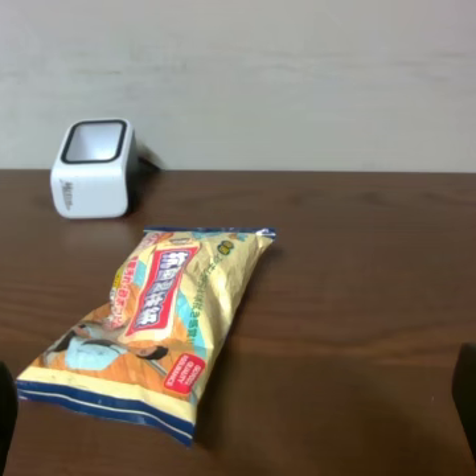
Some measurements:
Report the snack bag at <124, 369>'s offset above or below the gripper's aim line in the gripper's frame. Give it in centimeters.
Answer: Down 10.6 cm.
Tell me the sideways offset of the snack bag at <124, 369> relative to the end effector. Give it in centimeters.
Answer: Left 6.0 cm.
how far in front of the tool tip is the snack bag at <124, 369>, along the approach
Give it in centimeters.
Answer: Approx. 12.6 cm.
